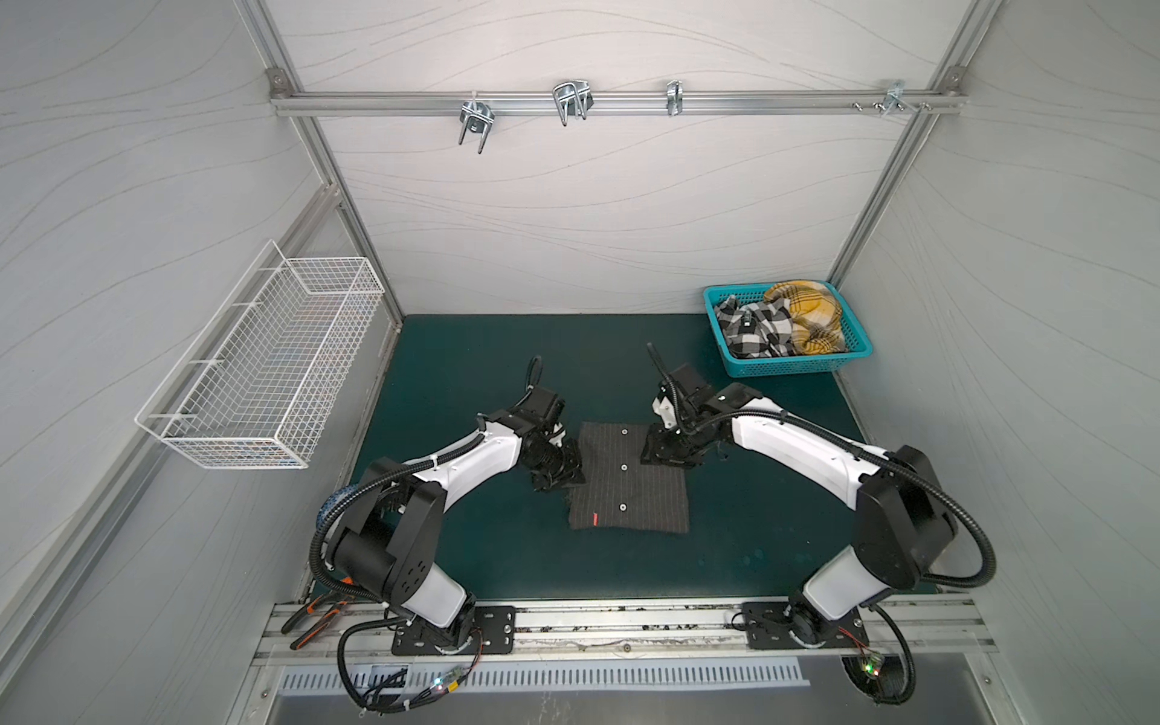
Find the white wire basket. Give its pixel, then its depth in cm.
(261, 385), 69.7 cm
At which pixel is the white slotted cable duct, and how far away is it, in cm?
(688, 673), 71.7 cm
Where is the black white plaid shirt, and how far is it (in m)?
(760, 329), 1.086 m
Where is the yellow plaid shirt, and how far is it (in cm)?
(815, 311), 108.1 cm
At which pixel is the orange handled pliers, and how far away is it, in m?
(325, 619), 0.744 m
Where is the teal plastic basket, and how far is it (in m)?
(858, 345), 1.068 m
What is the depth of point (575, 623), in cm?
76.3
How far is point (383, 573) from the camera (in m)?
0.438
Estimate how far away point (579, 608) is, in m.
0.782
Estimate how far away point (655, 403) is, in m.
0.863
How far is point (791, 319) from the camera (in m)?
1.105
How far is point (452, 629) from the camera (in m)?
0.647
